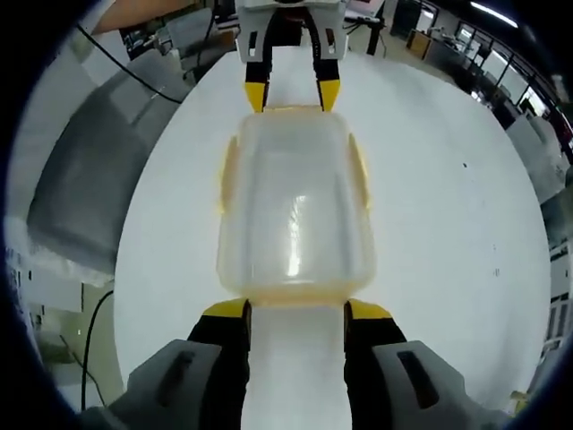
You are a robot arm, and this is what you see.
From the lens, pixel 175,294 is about 17.4 cm away.
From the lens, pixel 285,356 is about 15.2 cm away.
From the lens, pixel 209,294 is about 17.6 cm away.
